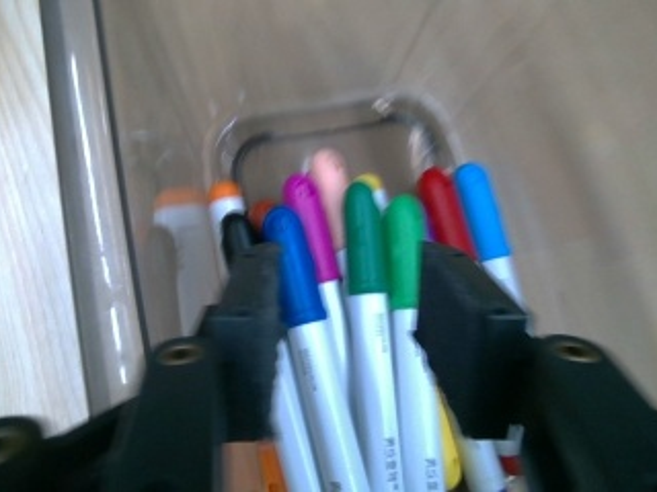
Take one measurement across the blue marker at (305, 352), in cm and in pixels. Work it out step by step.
Real size ≈ 1.3 cm
Edges: (294, 355), (328, 347)
Size in pixels = √((328 - 294)² + (355 - 347)²) = 35 px
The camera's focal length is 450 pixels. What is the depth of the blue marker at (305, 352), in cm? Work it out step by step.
Distance = focal length × real size / size in pixels = 450 × 1.3 / 35 = 16.7 cm
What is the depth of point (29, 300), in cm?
19.0
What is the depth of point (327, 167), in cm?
19.7
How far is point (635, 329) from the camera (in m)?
0.220
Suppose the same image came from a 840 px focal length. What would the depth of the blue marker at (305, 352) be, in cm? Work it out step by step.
Distance = focal length × real size / size in pixels = 840 × 1.3 / 35 = 31.2 cm
